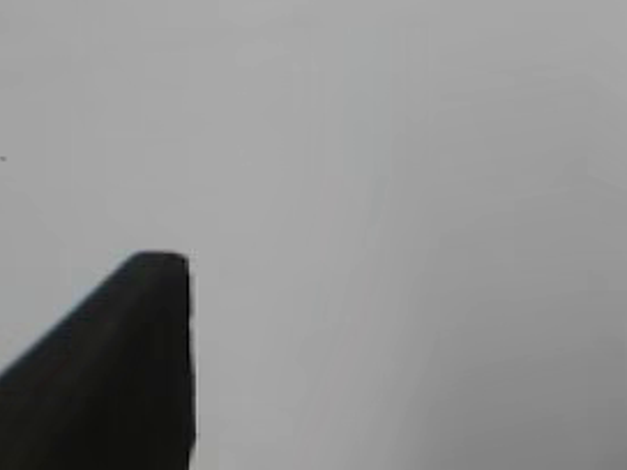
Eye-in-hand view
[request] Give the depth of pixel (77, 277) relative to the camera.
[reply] approximately 391 mm
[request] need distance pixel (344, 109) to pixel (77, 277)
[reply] approximately 108 mm
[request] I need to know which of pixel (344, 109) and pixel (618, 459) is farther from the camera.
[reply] pixel (344, 109)
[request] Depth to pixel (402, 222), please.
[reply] approximately 389 mm
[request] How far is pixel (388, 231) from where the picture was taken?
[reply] approximately 388 mm
